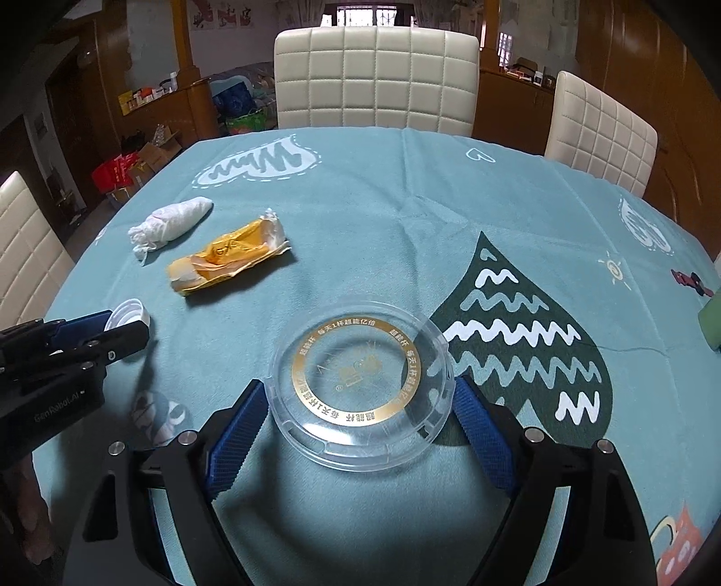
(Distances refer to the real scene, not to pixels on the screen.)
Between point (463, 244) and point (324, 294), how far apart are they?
0.372 feet

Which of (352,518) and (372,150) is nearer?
(352,518)

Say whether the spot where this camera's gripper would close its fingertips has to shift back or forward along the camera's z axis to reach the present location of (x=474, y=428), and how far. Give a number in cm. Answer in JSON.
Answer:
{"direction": "back", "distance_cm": 3.8}

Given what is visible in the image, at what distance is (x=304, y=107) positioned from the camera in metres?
0.440

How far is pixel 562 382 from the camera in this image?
13.1 cm

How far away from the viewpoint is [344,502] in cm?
10.1

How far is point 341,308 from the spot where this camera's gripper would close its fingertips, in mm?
40

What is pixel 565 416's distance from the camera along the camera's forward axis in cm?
11.8

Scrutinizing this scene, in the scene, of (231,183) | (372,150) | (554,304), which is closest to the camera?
(554,304)

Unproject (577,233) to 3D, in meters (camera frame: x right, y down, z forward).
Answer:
(0.231, -0.078, 0.221)

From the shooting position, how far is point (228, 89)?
1728mm

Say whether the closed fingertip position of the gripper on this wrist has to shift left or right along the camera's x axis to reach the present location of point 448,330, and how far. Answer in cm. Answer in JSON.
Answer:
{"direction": "right", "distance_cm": 5.0}

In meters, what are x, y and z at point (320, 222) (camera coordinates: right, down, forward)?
(-0.032, -0.067, 0.214)

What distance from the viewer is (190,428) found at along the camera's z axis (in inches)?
4.62

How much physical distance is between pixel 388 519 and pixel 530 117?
2045 millimetres

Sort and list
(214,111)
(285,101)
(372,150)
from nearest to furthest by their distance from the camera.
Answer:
(372,150) < (285,101) < (214,111)

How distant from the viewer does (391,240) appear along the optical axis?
0.201m

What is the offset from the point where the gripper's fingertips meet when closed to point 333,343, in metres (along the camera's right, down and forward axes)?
(-0.014, -0.019, 0.001)

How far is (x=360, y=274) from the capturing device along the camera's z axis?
180 mm

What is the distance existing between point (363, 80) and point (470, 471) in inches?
23.14

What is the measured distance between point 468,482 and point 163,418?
164 mm

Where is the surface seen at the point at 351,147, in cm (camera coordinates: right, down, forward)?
(-1.1, -20.6, 31.6)

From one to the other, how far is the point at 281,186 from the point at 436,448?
260mm

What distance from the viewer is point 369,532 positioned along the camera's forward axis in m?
0.092

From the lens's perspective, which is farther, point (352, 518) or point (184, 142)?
point (184, 142)

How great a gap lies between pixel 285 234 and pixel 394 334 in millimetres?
127

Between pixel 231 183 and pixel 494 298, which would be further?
pixel 231 183
